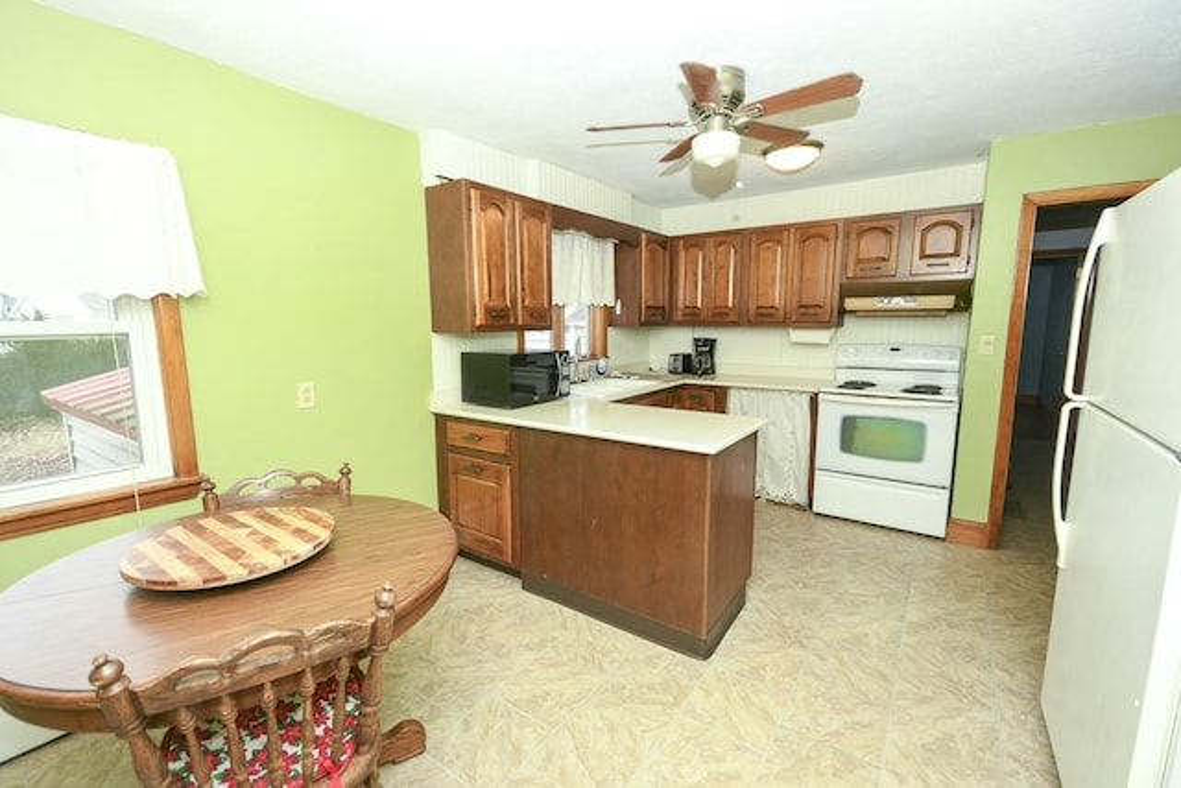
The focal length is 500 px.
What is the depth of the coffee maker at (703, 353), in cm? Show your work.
Endpoints: (705, 336), (703, 375)
Physical size ≈ 33.7 cm
Apparent size = sqrt((705 - 703)^2 + (375 - 336)^2) = 39 px
Depth = focal length * physical size / apparent size = 500 * 33.7 / 39 = 432.1 cm
